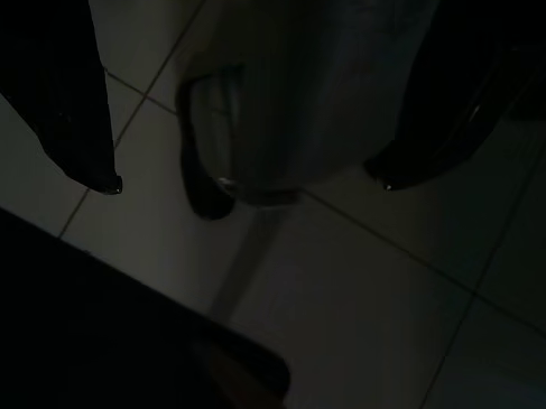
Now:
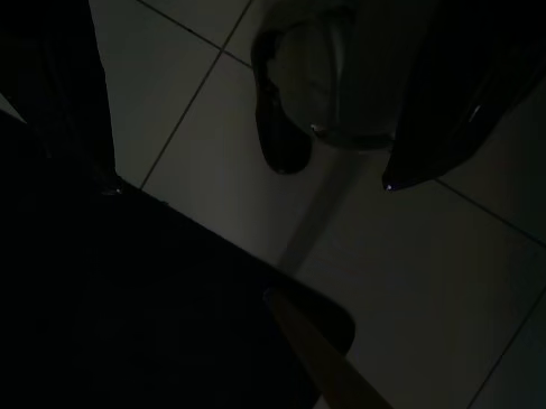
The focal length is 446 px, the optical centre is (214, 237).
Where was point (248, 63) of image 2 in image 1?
[172, 109]
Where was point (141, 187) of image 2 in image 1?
[60, 236]
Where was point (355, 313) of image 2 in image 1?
[289, 359]
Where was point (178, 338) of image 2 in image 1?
[104, 401]
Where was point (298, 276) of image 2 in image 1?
[230, 324]
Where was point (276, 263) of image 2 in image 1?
[207, 312]
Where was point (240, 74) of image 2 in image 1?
[164, 120]
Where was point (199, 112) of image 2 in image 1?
[122, 158]
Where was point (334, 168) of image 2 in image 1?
[261, 213]
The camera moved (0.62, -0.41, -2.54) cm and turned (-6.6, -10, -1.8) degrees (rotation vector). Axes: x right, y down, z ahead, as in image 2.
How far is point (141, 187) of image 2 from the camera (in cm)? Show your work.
In image 1: (60, 236)
Lens distortion: small
Without the rotation = (60, 236) rotated by (6.6, 10, 1.8) degrees = (143, 182)
Disparity in y = 182 - 187 = -5 px, too small to triangulate
Depth: about 63.8 cm
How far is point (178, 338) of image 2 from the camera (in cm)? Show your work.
In image 1: (104, 401)
Lens distortion: small
Without the rotation = (104, 401) rotated by (6.6, 10, 1.8) degrees = (182, 339)
Disparity in x = 182 - 178 = 4 px, too small to triangulate
Depth: about 60.7 cm
